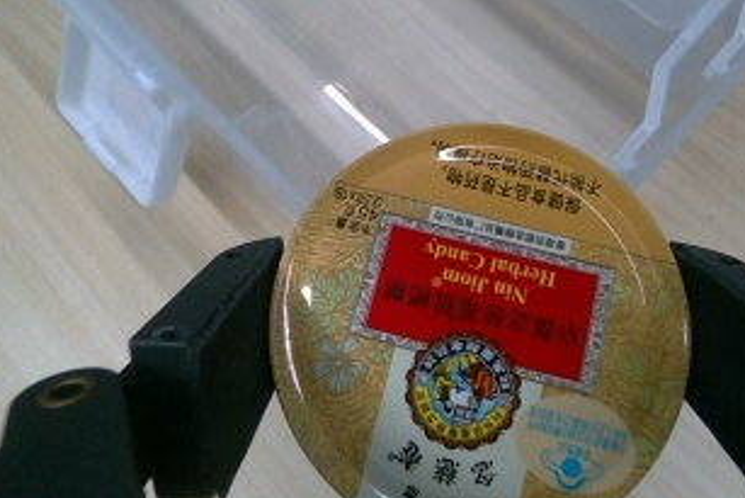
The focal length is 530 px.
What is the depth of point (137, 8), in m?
0.304
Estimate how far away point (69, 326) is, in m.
0.238
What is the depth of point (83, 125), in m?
0.212
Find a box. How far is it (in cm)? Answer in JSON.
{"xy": [311, 47], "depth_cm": 29.8}
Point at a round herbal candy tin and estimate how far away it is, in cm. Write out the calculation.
Position in the image: (479, 338)
Edges: (273, 321), (685, 321)
Size in pixels = 685 - 273 = 412 px
Actual size: about 5.9 cm
Distance = focal length * actual size / size in pixels = 530 * 5.9 / 412 = 7.6 cm
